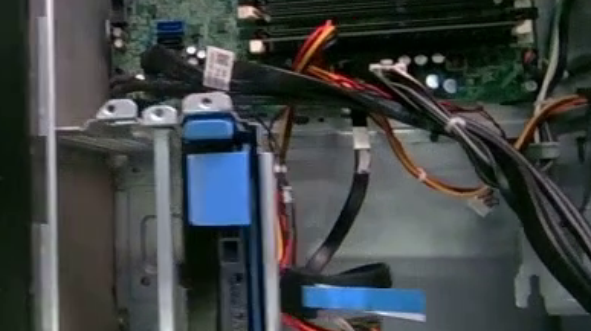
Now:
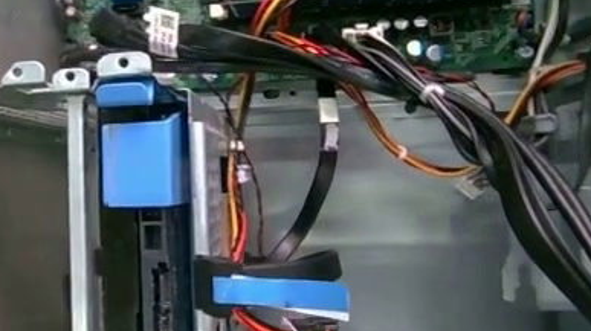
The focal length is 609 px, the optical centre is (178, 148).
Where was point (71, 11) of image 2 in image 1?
[118, 43]
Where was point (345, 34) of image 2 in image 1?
[372, 69]
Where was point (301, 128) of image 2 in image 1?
[326, 151]
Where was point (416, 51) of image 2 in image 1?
[434, 84]
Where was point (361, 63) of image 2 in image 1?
[391, 97]
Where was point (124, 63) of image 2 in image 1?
[207, 102]
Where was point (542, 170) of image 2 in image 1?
[553, 192]
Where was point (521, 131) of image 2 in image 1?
[530, 157]
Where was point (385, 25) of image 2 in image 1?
[407, 60]
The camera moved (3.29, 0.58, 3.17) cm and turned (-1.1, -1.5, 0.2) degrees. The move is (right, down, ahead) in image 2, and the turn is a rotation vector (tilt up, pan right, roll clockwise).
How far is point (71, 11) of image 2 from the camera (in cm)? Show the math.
Match in image 1: (118, 43)
Lens distortion: small
Corrected for the turn = (118, 43) rotated by (1.1, 1.5, -0.2) degrees = (133, 31)
Shift in x = 133 − 71 = 62 px
Pixels from centre = 133 − 178 = -45 px
Depth = (focal length × move right − pixels from centre × move ahead) / shift = (609 × 3.29 − (-45) × 3.17) / 62 = (2003.61 − (-142.65)) / 62 = 2146.26 / 62 = 34.6 cm
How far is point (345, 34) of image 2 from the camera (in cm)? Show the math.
Match in image 1: (372, 69)
Lens distortion: small
Corrected for the turn = (372, 69) rotated by (1.1, 1.5, -0.2) degrees = (390, 56)
Shift in x = 390 − 345 = 45 px
Pixels from centre = 390 − 178 = 212 px
Depth = (focal length × move right − pixels from centre × move ahead) / shift = (609 × 3.29 − 212 × 3.17) / 45 = (2003.61 − 672.04) / 45 = 1331.57 / 45 = 29.6 cm
